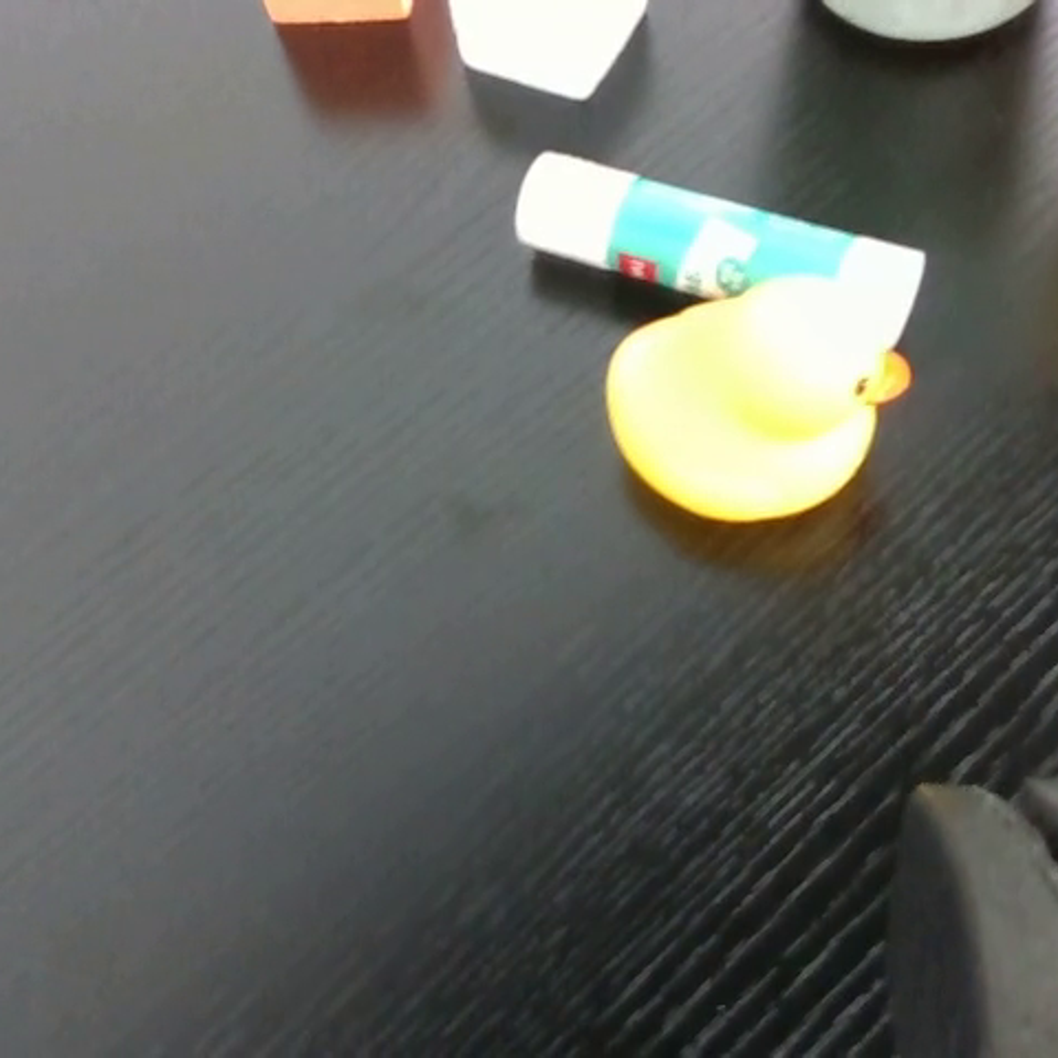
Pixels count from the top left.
**Question:** If the camera pans left, will the duck drift toward the middle of the frame?
**Answer:** no

**Question:** The duck would fall on which page of a book spread, right or left, if the image is printed mirrored?
**Answer:** left

